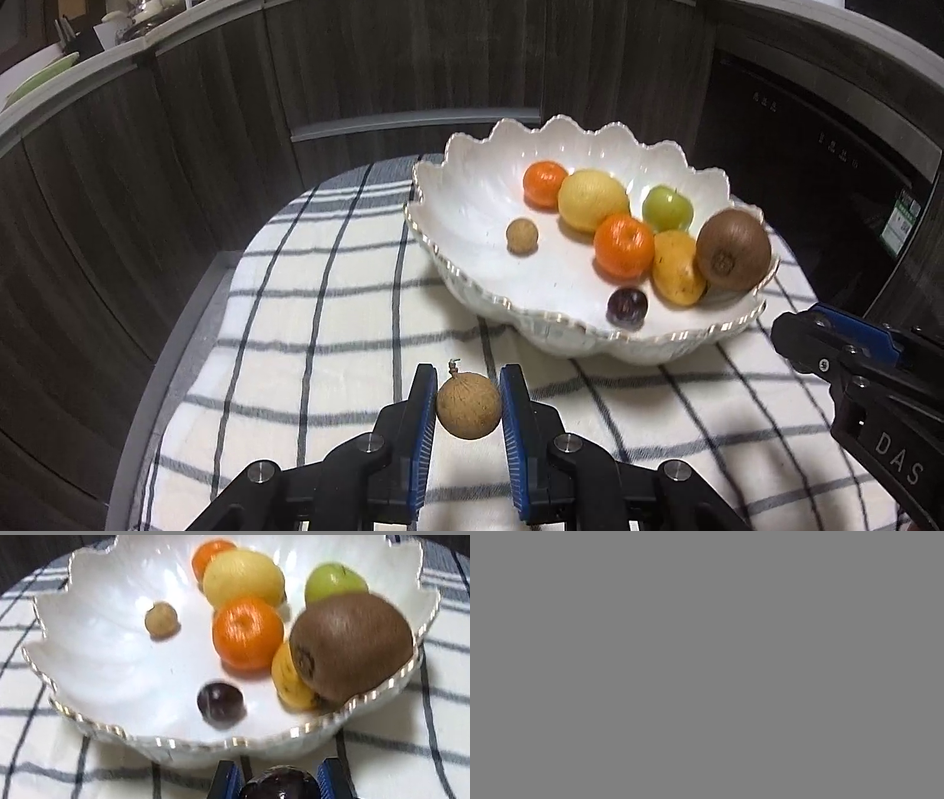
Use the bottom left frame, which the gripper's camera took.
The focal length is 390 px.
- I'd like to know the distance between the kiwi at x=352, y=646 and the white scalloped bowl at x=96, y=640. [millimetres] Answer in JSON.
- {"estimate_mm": 207}
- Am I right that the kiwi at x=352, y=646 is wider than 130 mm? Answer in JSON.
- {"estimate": false}
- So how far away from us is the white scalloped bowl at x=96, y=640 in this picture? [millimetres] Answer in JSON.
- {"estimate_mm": 283}
